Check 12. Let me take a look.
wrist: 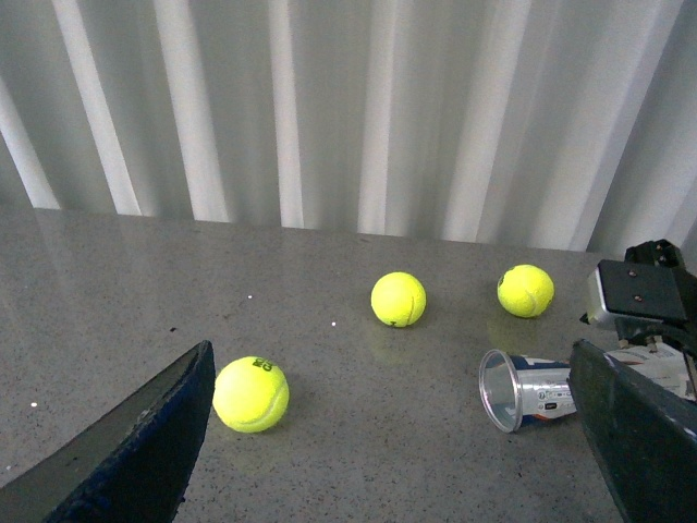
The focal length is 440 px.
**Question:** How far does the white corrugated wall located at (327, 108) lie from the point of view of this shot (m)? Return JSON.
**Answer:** {"value_m": 0.663}

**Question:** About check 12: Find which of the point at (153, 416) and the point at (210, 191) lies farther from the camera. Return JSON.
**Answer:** {"value": "point at (210, 191)"}

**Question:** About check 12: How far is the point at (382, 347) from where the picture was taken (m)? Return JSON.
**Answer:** {"value_m": 0.513}

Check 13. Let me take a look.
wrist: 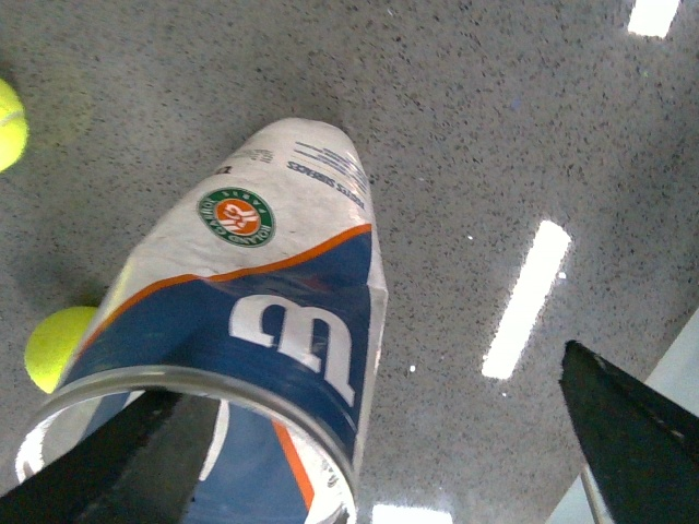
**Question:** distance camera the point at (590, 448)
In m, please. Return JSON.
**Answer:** {"value_m": 0.091}

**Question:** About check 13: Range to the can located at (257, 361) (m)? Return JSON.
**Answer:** {"value_m": 0.086}

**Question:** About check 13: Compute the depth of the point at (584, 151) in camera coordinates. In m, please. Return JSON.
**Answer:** {"value_m": 0.257}

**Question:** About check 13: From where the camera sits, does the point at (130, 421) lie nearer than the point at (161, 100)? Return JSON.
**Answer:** {"value": true}

